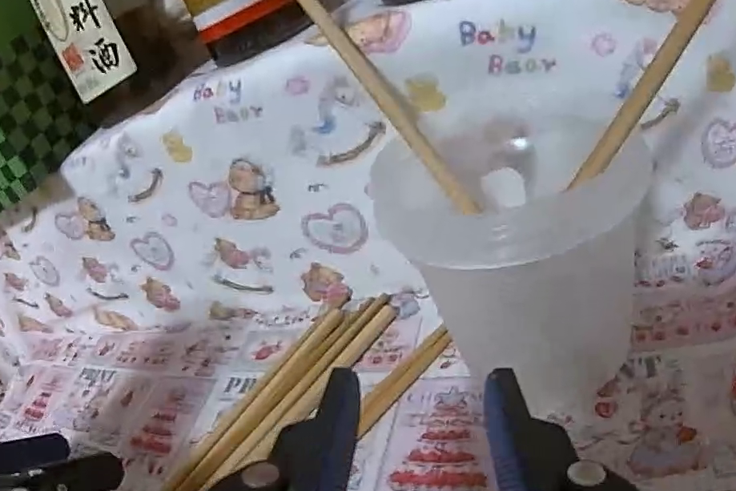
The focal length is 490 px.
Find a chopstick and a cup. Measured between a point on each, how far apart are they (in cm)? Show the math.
Chopstick: at (680, 34), depth ≈ 13.5 cm
Cup: at (528, 280), depth ≈ 13.8 cm
Offset across the image ≈ 9.8 cm
Depth offset = 13.8 - 13.5 = 0.3 cm
Straight-line distance = sqrt(offset across the image^2 + depth offset^2) = sqrt(9.8^2 + 0.3^2) = 9.8 cm
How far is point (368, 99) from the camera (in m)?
0.206
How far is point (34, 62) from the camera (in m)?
0.224
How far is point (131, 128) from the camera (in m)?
0.227
